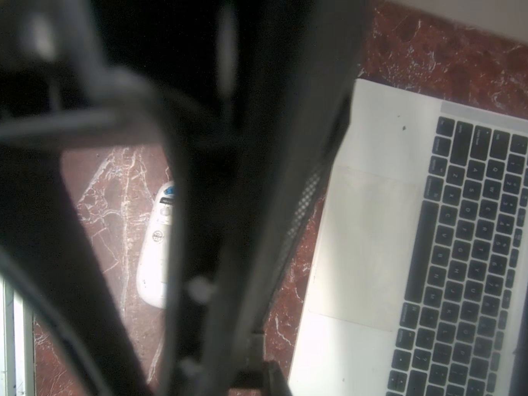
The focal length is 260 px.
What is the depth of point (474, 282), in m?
0.25
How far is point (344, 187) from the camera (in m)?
0.26
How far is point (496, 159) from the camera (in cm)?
25.8
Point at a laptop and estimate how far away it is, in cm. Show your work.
Pixel: (403, 358)
Edges: (316, 245), (527, 288)
Size in the image = √((527 - 316)² + (288 - 245)²) = 215 px
Actual size ≈ 20.9 cm
Distance = focal length × actual size / size in the image = 260 × 20.9 / 215 = 25.3 cm
